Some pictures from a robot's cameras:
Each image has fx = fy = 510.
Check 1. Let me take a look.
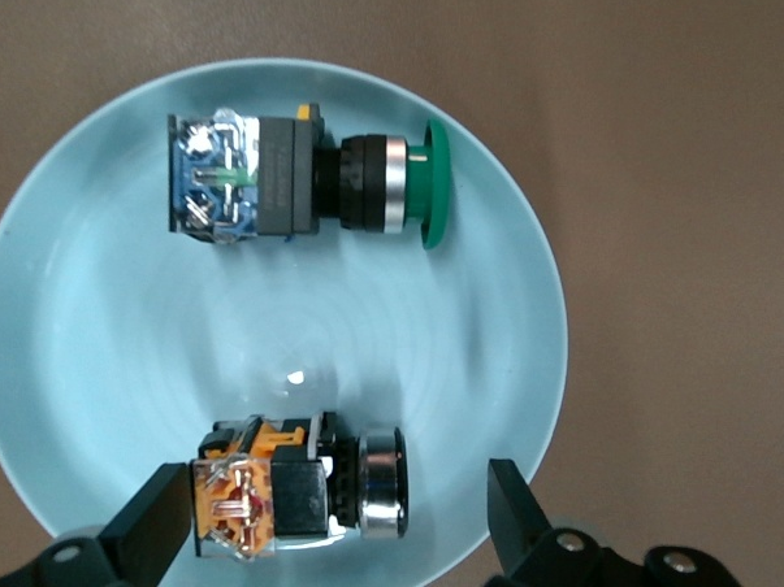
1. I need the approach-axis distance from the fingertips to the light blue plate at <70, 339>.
Approx. 0.8 cm
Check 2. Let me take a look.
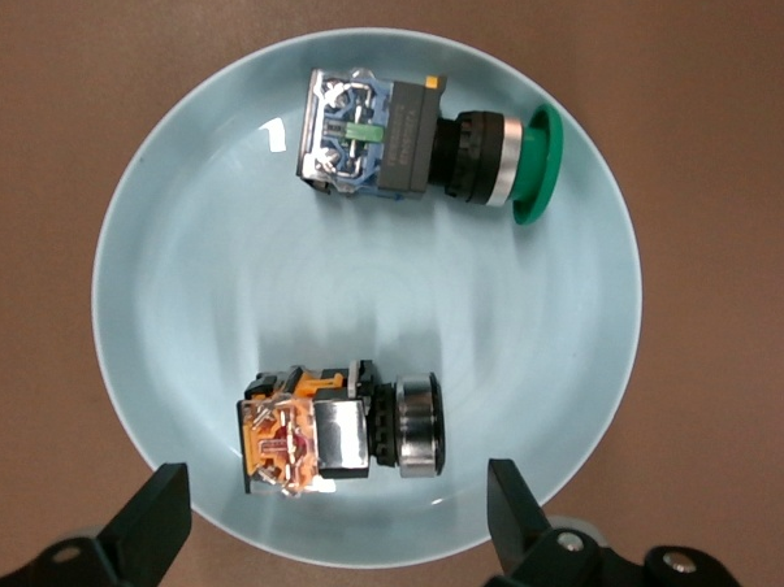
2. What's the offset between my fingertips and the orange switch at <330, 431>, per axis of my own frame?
0.3 cm to the left / 1.6 cm up / 0.7 cm back
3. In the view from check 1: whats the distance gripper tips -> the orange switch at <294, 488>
Approx. 1.9 cm
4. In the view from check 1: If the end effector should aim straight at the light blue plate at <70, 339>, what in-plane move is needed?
9.2 cm to the left / 4.2 cm up
